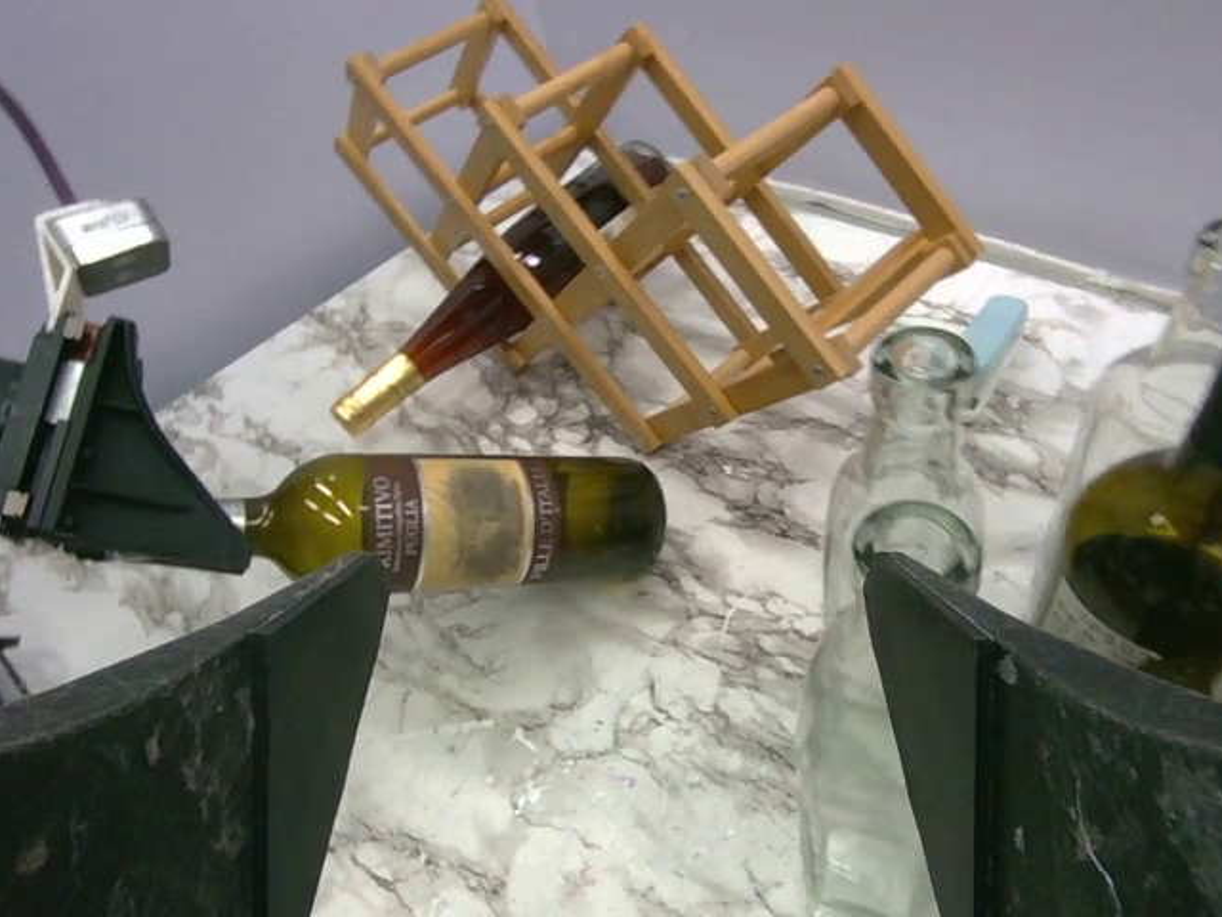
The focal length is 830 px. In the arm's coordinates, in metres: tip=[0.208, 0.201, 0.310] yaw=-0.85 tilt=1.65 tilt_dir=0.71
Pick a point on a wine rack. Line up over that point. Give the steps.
Wine rack: pixel (802, 342)
Going straight down, the gripper lands: below the image
Offset right in the image ≈ 0.056 m
Offset up in the image ≈ 0.225 m
Image right, in the arm's axes = (cos(yaw), sin(yaw)) = (cos(-0.85), sin(-0.85)) = (0.660, -0.751)
Image up, in the arm's axes = (-sin(yaw), cos(yaw)) = (0.751, 0.660)
Move = offset right × image right + offset up × image up = 0.056 × (0.660, -0.751) + 0.225 × (0.751, 0.660) = (0.206, 0.106) m
Goal = tip + move = (0.208, 0.201) + (0.206, 0.106) = (0.414, 0.307) m
Length of the move = √(0.206² + 0.106²) = 0.232 m
Lined up to begin with (within 0.02 m)? 0.232 ≥ 0.02, so no
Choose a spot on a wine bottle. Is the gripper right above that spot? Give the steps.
Wine bottle: pixel (470, 520)
Going straight down, the gripper lands: below the image
Offset right in the image ≈ -0.117 m
Offset up in the image ≈ 0.181 m
Image right, in the arm's axes = (cos(yaw), sin(yaw)) = (cos(-0.85), sin(-0.85)) = (0.660, -0.751)
Image up, in the arm's axes = (-sin(yaw), cos(yaw)) = (0.751, 0.660)
Move = offset right × image right + offset up × image up = -0.117 × (0.660, -0.751) + 0.181 × (0.751, 0.660) = (0.059, 0.207) m
Goal = tip + move = (0.208, 0.201) + (0.059, 0.207) = (0.267, 0.408) m
Length of the move = √(0.059² + 0.207²) = 0.215 m
Lined up (within 0.02 m)? 0.215 ≥ 0.02, so no
